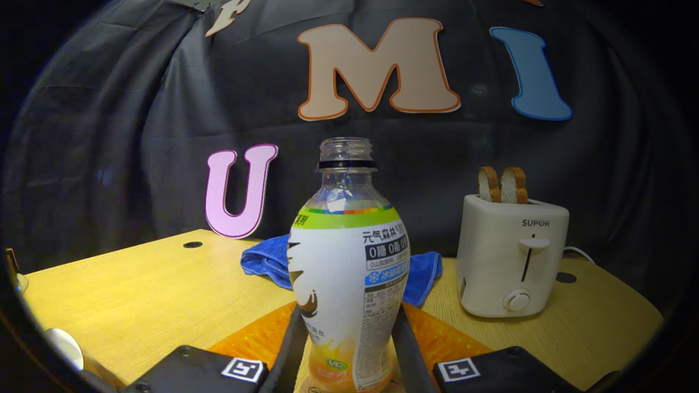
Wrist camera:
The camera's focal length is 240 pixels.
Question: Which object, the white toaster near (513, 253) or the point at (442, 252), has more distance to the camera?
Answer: The point at (442, 252).

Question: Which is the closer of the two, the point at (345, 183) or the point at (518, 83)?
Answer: The point at (345, 183).

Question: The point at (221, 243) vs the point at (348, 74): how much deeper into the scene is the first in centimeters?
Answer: About 8.6 cm.

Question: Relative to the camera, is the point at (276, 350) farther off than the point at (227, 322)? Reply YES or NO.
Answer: NO.

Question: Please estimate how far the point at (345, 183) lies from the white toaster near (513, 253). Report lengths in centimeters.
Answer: About 20.9 cm.

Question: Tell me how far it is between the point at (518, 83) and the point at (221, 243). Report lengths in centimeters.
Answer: About 84.9 cm.

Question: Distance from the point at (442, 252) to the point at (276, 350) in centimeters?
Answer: About 44.9 cm.

